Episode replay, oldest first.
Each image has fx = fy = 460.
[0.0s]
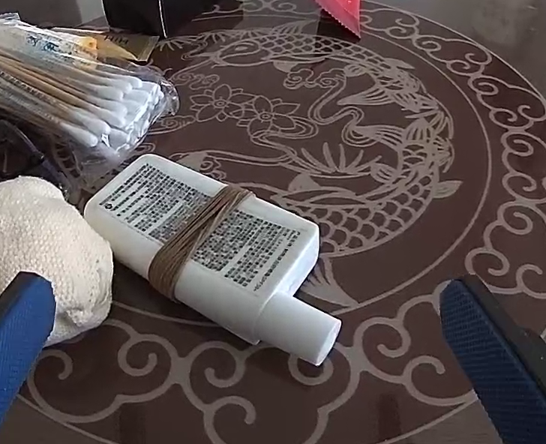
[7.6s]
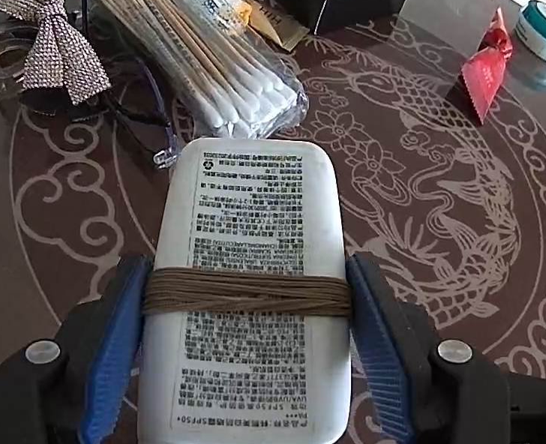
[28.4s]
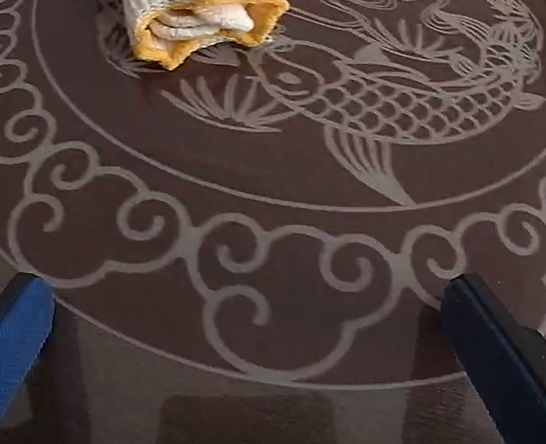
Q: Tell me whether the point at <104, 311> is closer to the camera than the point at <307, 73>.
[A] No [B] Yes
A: [B]
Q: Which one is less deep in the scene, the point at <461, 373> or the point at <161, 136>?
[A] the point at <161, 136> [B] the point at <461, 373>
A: [B]
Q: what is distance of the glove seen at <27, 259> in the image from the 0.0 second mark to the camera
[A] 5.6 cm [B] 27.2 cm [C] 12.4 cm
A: [C]
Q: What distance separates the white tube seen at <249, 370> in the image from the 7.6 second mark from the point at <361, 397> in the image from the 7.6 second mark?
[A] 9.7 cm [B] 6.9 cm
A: [A]
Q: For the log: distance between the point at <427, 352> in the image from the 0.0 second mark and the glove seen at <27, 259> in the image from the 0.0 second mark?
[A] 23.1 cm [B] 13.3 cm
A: [B]
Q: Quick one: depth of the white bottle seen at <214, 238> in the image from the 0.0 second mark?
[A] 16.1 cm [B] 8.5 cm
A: [A]
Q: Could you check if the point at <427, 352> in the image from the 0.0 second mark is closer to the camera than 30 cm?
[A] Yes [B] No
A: [A]
